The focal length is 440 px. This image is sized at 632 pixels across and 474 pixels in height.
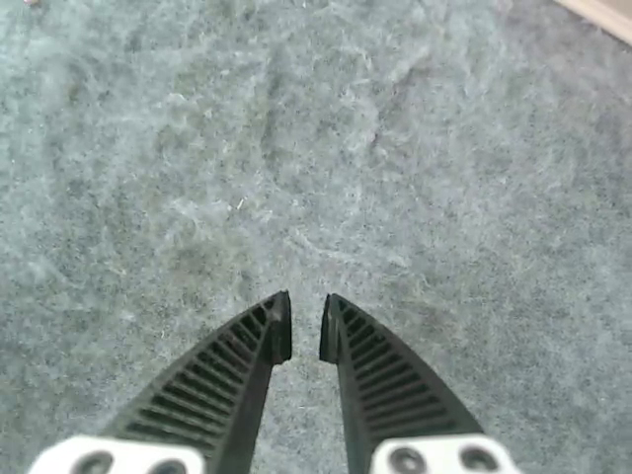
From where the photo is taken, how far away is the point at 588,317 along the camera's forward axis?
18.0cm

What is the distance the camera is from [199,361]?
10.0 centimetres

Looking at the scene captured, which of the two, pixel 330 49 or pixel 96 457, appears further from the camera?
pixel 330 49

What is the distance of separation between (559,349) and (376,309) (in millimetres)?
75

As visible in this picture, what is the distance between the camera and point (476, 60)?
186mm

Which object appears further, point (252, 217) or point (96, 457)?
point (252, 217)

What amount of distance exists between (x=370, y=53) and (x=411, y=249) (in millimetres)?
83

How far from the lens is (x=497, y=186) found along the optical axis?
18.3 centimetres

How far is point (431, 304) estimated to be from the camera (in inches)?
7.03

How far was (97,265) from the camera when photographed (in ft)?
0.586

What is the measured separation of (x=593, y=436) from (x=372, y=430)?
0.456ft

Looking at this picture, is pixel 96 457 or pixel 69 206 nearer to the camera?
pixel 96 457

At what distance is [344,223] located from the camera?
0.590 ft

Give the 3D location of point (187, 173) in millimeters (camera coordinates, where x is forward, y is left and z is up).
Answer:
(181, 56, 26)

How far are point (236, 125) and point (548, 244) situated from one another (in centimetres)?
13.6

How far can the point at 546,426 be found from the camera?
0.176 meters

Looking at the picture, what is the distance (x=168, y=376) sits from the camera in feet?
0.312

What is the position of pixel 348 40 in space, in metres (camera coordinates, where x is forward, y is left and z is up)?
(0.186, -0.009, 0.082)

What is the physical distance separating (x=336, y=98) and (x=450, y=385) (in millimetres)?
125

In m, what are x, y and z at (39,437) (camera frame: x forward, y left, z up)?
(0.174, 0.112, -0.079)

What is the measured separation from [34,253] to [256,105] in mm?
108
